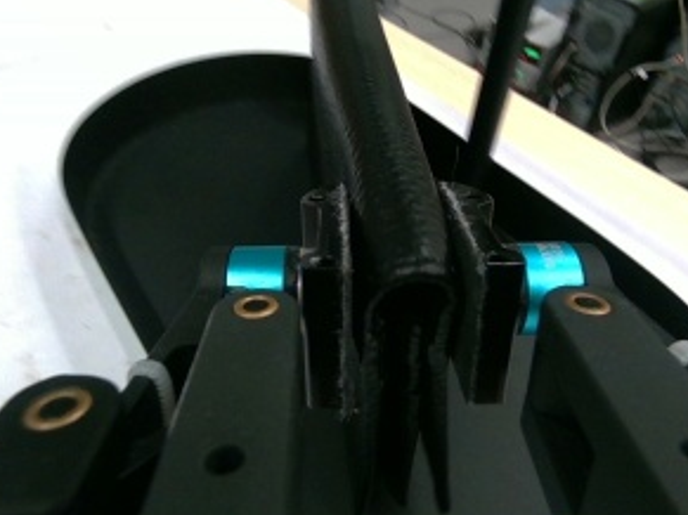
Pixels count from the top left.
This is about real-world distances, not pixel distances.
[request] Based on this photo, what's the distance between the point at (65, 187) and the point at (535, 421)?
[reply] 19.5cm.
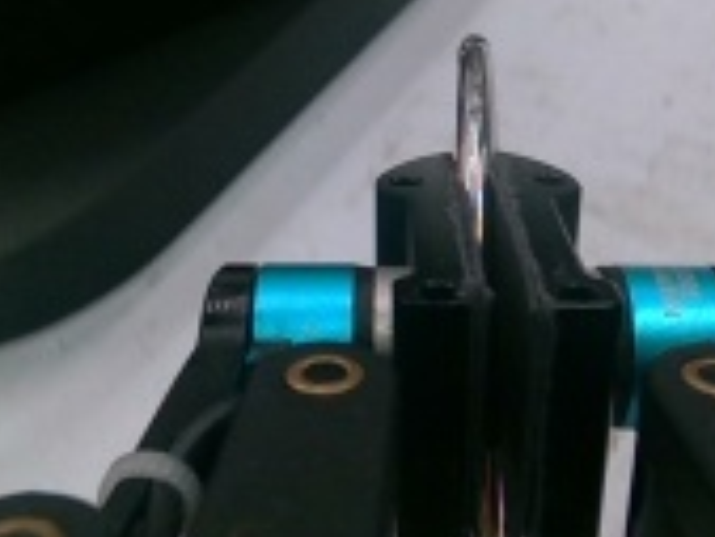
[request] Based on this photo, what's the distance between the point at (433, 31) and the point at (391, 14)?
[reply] 1.5cm.
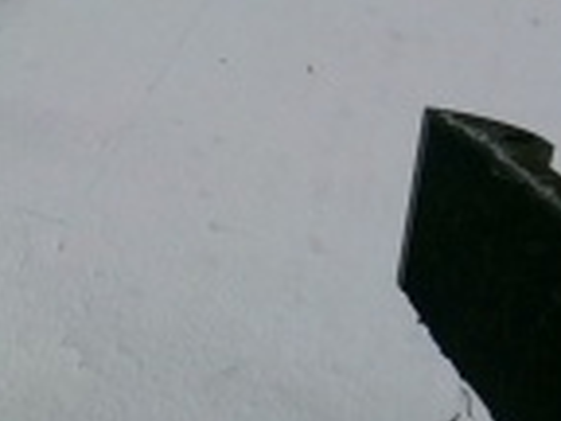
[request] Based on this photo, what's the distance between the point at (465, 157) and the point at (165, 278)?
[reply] 10.5cm.
